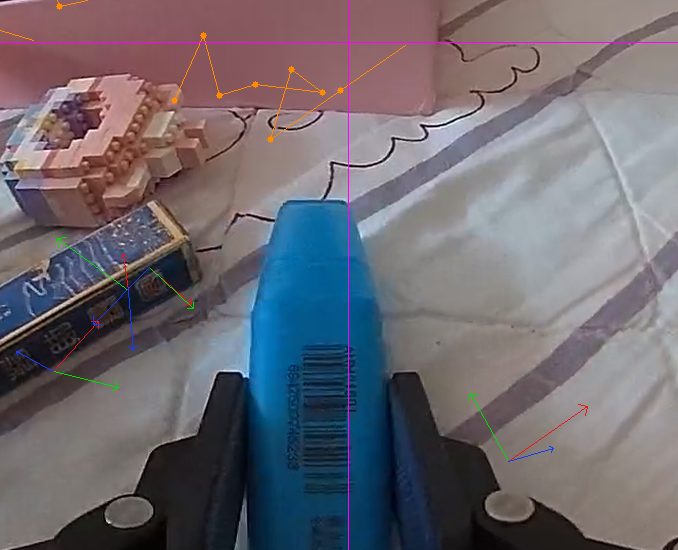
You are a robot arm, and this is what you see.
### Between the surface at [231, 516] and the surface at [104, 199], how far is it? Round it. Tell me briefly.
Looks like 10 centimeters.

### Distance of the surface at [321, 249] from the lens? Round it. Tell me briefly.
Roughly 13 centimeters from the viewpoint.

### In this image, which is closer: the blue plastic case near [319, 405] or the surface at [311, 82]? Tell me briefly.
Should be the blue plastic case near [319, 405].

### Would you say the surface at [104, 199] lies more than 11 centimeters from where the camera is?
Yep

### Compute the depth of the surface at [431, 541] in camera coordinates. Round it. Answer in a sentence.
Its depth is about 8 centimeters.

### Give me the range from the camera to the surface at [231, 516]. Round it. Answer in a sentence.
Its depth is about 9 centimeters.

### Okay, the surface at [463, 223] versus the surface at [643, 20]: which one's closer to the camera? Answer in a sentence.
That would be the surface at [463, 223].

